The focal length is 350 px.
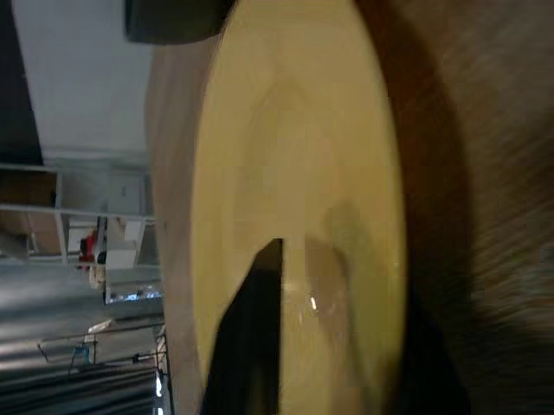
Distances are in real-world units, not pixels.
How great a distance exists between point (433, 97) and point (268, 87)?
8.6 cm

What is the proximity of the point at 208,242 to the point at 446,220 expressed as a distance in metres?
0.172

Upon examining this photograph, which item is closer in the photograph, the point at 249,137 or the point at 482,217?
the point at 482,217

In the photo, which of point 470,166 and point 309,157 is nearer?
point 470,166

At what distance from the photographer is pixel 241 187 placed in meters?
0.201

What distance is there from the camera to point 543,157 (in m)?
0.072

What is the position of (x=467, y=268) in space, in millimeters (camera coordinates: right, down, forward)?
(45, 15, 83)

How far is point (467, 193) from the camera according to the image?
0.084 m

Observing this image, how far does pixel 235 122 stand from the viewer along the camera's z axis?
19.7 centimetres

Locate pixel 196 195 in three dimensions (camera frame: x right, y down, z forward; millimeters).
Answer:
(-56, -5, 242)

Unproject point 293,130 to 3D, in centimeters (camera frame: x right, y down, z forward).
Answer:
(0.7, -3.1, 14.9)

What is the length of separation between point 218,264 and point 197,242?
26mm

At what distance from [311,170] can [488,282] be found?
0.251ft

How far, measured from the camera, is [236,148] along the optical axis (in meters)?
0.202

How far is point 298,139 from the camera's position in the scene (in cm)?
14.7

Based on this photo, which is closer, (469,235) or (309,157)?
(469,235)

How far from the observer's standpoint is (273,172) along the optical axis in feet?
0.546

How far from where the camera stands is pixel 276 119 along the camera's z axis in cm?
16.0

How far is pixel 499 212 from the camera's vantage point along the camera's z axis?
0.257 feet
